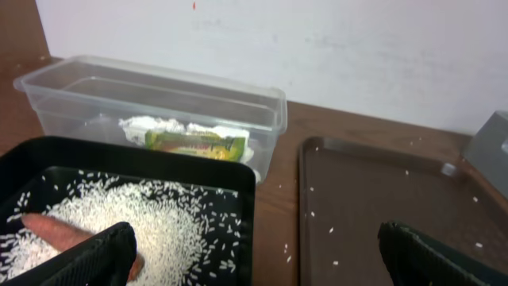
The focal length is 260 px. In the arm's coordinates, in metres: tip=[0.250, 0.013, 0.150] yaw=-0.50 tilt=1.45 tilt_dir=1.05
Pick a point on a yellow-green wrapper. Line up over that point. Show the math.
Yellow-green wrapper: pixel (194, 144)
Spot straight below the gripper: below the image
Gap right in the image ~ -0.056 m
Gap up in the image ~ 0.199 m
Image right, in the arm's axes = (cos(yaw), sin(yaw)) = (cos(-0.50), sin(-0.50)) = (0.878, -0.479)
Image up, in the arm's axes = (-sin(yaw), cos(yaw)) = (0.479, 0.878)
Move = gap right * image right + gap up * image up = -0.056 * (0.878, -0.479) + 0.199 * (0.479, 0.878) = (0.046, 0.202) m
Goal = tip + move = (0.250, 0.013) + (0.046, 0.202) = (0.296, 0.215) m
Length of the move = sqrt(0.046**2 + 0.202**2) = 0.207 m
Lined up before moving (within 0.02 m)? 0.207 >= 0.02, so no
